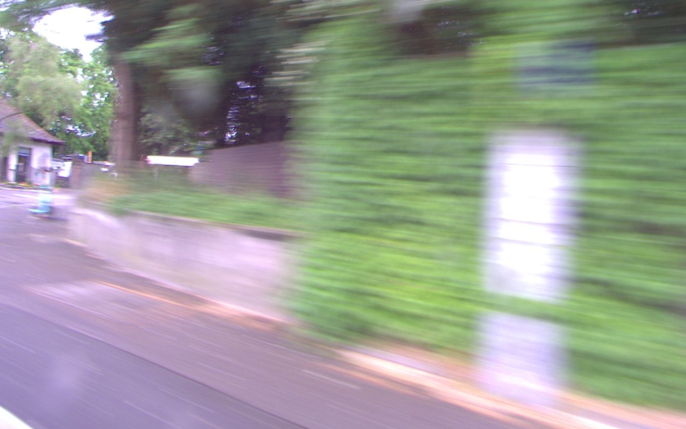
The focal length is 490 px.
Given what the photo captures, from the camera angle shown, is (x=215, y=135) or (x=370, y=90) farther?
(x=215, y=135)

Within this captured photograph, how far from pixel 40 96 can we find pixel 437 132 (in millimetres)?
28825

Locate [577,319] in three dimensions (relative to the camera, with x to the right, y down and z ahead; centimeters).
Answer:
(178, 76, 371)

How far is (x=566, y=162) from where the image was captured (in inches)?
152

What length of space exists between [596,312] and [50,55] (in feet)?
106

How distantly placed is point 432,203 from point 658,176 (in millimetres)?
1743

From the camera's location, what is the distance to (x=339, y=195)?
4.62 meters

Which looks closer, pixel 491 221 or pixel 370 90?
pixel 491 221

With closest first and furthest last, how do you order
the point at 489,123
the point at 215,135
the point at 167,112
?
the point at 489,123
the point at 167,112
the point at 215,135

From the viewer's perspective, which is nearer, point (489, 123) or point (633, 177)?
point (633, 177)

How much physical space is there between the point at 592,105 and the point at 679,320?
5.47 feet

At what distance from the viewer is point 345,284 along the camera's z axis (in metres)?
4.45

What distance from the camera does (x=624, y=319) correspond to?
12.3 feet

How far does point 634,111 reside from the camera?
3.62 metres

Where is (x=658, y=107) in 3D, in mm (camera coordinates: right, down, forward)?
(2281, -744, 3531)

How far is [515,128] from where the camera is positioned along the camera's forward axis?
12.7 feet

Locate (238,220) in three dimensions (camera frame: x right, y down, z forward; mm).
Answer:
(-1339, 74, 6224)

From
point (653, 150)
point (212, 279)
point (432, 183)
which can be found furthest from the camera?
point (212, 279)

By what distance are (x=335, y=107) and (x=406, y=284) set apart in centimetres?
177

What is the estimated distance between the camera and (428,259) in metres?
4.39

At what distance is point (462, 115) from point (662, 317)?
219cm

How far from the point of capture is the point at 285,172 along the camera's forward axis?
1076cm

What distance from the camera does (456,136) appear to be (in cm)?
435
